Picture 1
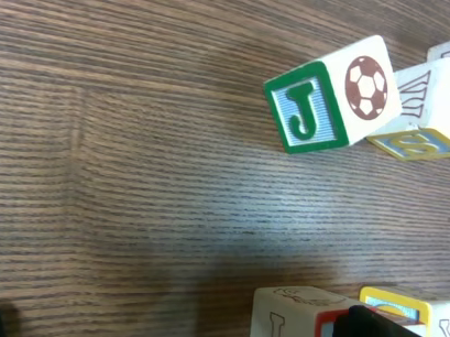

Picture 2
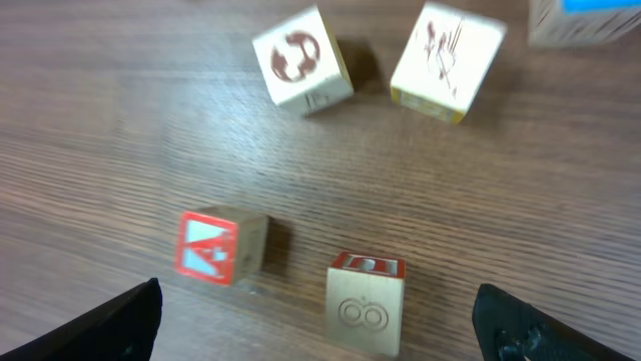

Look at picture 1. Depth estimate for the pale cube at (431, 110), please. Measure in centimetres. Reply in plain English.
13.6 cm, roughly.

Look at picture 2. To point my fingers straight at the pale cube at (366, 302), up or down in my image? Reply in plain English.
Down from the camera's view.

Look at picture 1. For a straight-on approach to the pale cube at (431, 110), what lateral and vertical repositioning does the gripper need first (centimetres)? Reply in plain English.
Go 10.0 cm right and 4.3 cm up.

